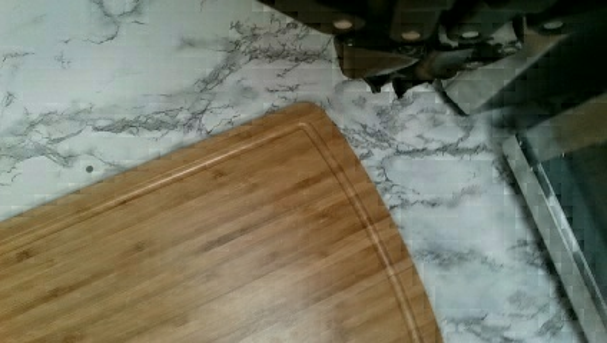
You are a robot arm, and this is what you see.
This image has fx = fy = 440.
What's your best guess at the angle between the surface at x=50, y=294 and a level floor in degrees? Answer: 1
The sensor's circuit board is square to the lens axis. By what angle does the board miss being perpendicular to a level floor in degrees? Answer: 78
